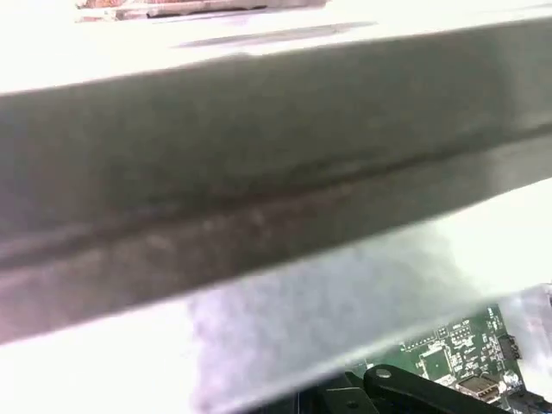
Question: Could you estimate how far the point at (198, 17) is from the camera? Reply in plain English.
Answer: The point at (198, 17) sits about 20 cm away.

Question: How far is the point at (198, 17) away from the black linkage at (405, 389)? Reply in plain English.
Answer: It comes to 22 cm.

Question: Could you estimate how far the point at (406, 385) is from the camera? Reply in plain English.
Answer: The camera is 13 cm from the point at (406, 385).

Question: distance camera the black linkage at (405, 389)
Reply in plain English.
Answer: Around 13 cm.

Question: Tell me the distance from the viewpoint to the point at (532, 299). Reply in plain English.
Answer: Approximately 22 cm.

